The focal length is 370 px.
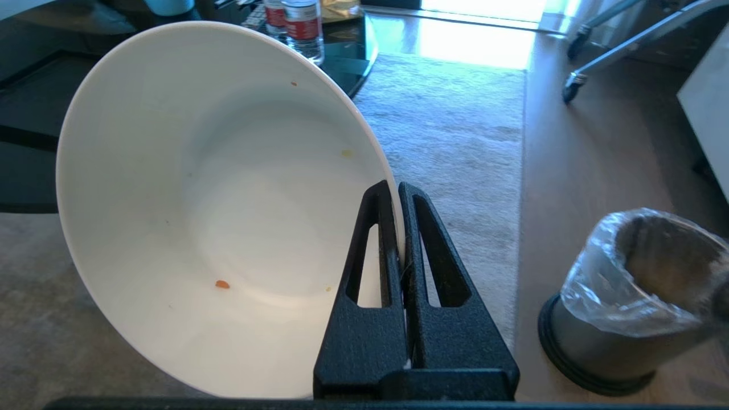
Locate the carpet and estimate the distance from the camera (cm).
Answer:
[450, 130], 127.6 cm

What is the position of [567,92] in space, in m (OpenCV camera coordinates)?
(0.749, -0.432, 1.357)

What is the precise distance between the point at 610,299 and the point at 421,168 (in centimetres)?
64.1

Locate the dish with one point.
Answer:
(217,205)

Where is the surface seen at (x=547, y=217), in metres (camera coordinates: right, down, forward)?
(0.513, 0.026, 1.040)

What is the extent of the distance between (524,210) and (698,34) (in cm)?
116.4

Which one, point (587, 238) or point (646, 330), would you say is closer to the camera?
point (646, 330)

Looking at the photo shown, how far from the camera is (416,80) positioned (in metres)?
1.492

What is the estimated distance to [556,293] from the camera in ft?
2.882

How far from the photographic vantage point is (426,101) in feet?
4.559

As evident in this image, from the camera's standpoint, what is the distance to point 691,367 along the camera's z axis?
0.761 metres

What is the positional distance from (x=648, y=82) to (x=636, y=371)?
130.3 cm

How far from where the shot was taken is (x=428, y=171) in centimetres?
115.2

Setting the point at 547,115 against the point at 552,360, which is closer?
the point at 552,360

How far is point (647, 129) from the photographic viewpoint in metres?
1.290

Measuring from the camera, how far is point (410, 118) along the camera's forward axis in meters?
1.324

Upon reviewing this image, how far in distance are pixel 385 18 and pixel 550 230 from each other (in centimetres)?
141.2

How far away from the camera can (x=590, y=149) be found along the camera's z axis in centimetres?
122.8
